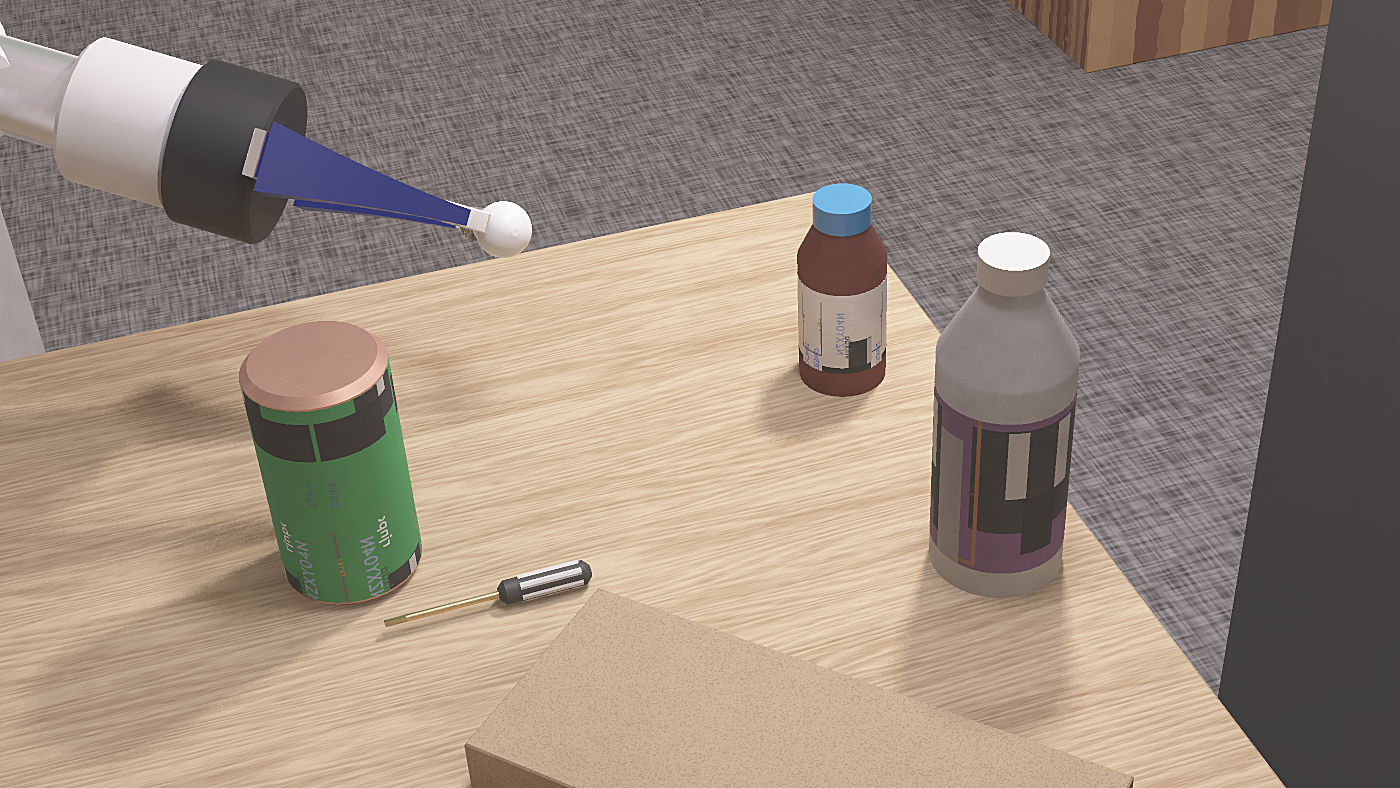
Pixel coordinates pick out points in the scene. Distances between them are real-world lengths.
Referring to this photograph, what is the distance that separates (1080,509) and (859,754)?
116.5 centimetres

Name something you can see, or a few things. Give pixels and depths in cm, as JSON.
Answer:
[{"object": "bottle", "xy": [1003, 427], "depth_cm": 81.5}]

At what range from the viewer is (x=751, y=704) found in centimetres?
79.1

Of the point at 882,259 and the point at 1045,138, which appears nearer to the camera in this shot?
the point at 882,259

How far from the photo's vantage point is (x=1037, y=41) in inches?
106.64

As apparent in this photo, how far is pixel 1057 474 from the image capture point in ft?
2.76

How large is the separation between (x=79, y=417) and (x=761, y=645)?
16.68 inches

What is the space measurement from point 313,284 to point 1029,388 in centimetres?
160.5

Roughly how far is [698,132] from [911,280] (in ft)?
1.49

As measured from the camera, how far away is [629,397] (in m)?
1.01

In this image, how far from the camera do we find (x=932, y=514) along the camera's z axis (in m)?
0.88

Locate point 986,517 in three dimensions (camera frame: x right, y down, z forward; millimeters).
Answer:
(128, 55, 847)

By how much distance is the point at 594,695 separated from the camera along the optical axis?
31.47 inches

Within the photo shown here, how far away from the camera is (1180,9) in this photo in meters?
2.61

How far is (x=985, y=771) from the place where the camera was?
75.6 cm

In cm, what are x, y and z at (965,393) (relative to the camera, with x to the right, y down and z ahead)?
(11.4, 0.0, 81.4)

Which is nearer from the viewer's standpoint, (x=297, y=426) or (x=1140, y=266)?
(x=297, y=426)

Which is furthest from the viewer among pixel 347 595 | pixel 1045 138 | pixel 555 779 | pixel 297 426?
pixel 1045 138
